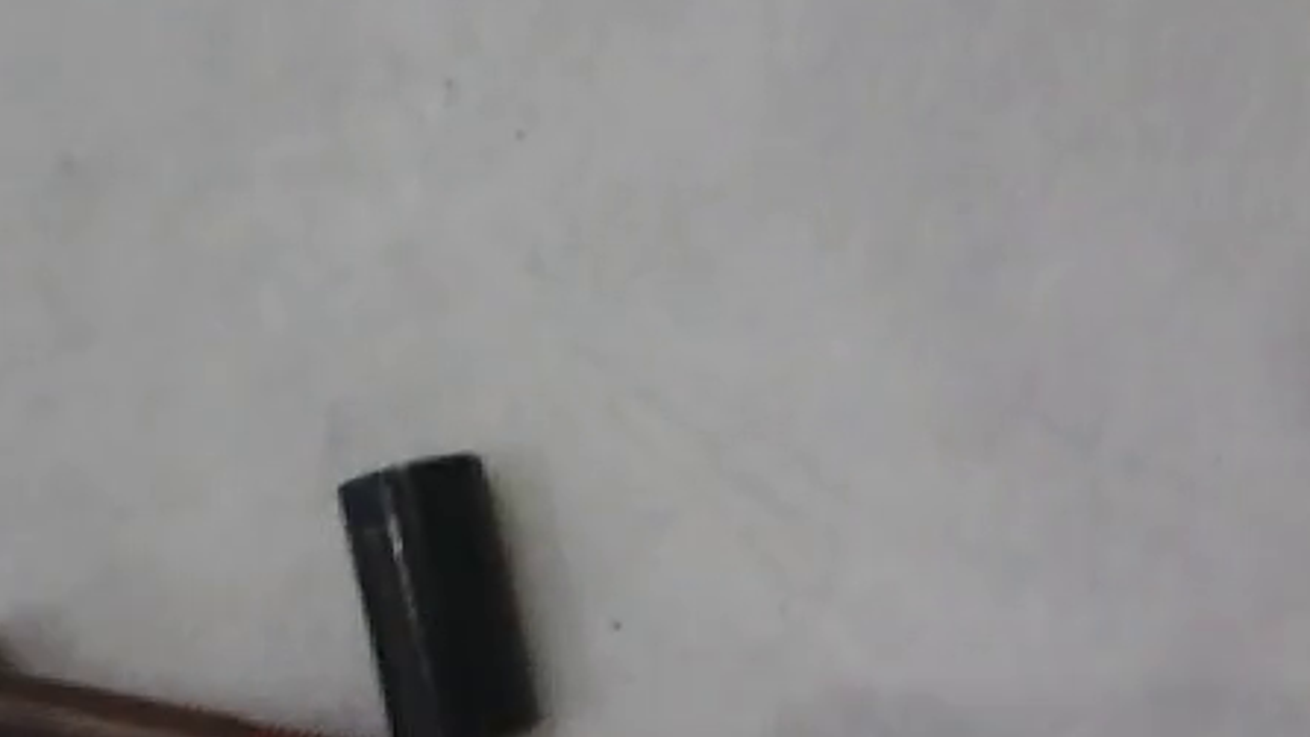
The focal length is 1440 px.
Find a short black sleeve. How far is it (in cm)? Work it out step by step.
Pixel: (439, 603)
Edge pixels: (369, 628), (515, 597)
Span in the image = √((515 - 369)² + (628 - 597)²) = 149 px
True span ≈ 1.7 cm
Depth = focal length × true span / span in the image = 1440 × 1.7 / 149 = 16.4 cm
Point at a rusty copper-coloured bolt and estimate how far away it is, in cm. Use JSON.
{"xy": [160, 732], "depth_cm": 17.3}
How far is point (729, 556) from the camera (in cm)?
17.6
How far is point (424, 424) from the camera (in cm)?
18.0
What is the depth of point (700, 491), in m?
0.176
